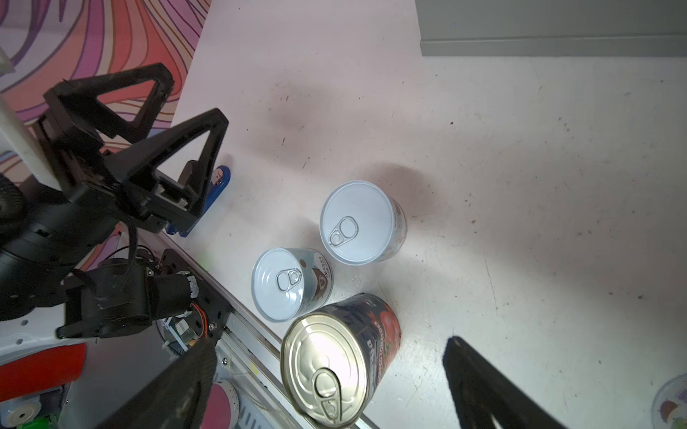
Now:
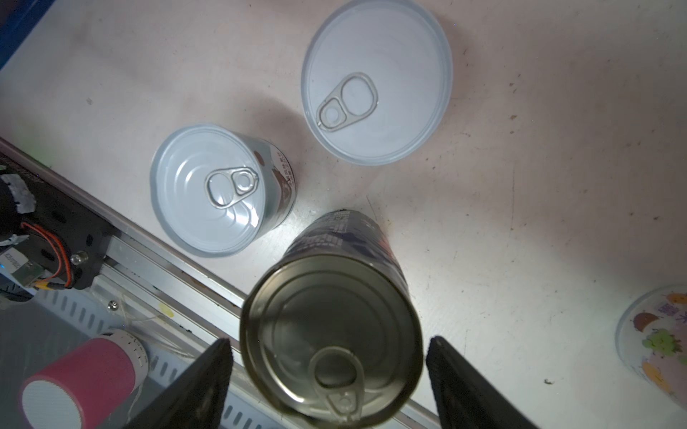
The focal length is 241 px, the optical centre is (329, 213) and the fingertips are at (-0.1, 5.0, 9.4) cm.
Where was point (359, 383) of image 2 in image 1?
[338, 396]
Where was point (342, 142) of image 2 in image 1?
[343, 252]
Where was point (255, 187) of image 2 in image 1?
[299, 279]
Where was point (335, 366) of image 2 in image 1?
[325, 383]
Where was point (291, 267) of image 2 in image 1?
[303, 320]
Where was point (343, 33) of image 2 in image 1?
[339, 199]
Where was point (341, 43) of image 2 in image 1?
[339, 202]
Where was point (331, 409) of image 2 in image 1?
[325, 414]
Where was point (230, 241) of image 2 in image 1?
[287, 312]
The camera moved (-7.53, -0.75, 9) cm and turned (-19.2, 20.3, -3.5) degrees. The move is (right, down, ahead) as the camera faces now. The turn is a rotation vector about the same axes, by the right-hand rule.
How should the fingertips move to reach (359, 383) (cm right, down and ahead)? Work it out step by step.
Match in image 1: (338, 396)
Lens distortion: small
Without the rotation = (338, 396) rotated by (19.2, -20.3, 3.5) degrees = (247, 295)
Shift in x = 247 - 359 = -112 px
Pixels from centre = 247 - 329 = -82 px
Depth = (focal length · move right - pixels from centre · move ahead) / shift = (241 · (-7.53) - (-82) · 9) / (-112) = (-1814.73 - (-738)) / (-112) = -1076.73 / (-112) = 9.6 cm
Right of the camera ≈ 1.2 cm
Down from the camera ≈ 6.4 cm
Offset = (right, down, depth) - fingertips = (1.2, 6.4, 9.6) - (-0.1, 5.0, 9.4) = (1.3, 1.4, 0.2) cm
If I closed now, would that point be between the fingertips? maybe
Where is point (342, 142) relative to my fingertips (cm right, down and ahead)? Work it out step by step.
Match in image 1: (343, 252)
Lens distortion: small
Without the rotation = (343, 252) rotated by (19.2, -20.3, 3.5) degrees = (255, 168)
Shift in x = 255 - 342 = -87 px
Pixels from centre = 255 - 329 = -74 px
Depth = (focal length · move right - pixels from centre · move ahead) / shift = (241 · (-7.53) - (-74) · 9) / (-87) = (-1814.73 - (-666)) / (-87) = -1148.73 / (-87) = 13.2 cm
Right of the camera ≈ 0.7 cm
Down from the camera ≈ -3.6 cm
Offset = (right, down, depth) - fingertips = (0.7, -3.6, 13.2) - (-0.1, 5.0, 9.4) = (0.8, -8.6, 3.8) cm
If I closed now, would that point be between the fingertips? no
